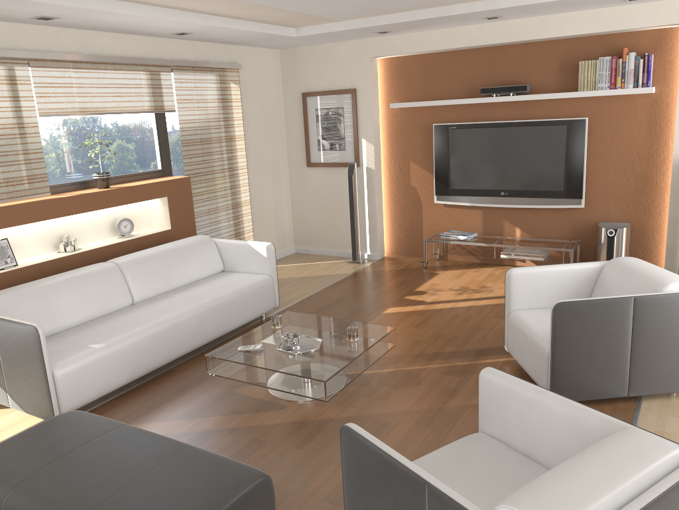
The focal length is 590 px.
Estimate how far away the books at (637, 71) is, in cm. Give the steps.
Edges: (638, 56), (636, 87)
Actual size ≈ 29.0 cm
Size in the image = √((638 - 636)² + (87 - 56)²) = 31 px
Depth = focal length · actual size / size in the image = 590 · 29.0 / 31 = 551.9 cm
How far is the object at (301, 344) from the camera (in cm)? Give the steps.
Edges: (277, 347), (321, 344)
Actual size ≈ 28.2 cm
Size in the image = √((321 - 277)² + (347 - 344)²) = 44 px
Depth = focal length · actual size / size in the image = 590 · 28.2 / 44 = 378.1 cm
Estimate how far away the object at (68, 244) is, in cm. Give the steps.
Edges: (58, 244), (78, 244)
Actual size ≈ 16.3 cm
Size in the image = 78 - 58 = 20 px
Depth = focal length · actual size / size in the image = 590 · 16.3 / 20 = 480.9 cm
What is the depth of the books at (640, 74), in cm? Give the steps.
Edges: (641, 57), (639, 87)
Actual size ≈ 27.7 cm
Size in the image = √((641 - 639)² + (87 - 57)²) = 30 px
Depth = focal length · actual size / size in the image = 590 · 27.7 / 30 = 544.8 cm
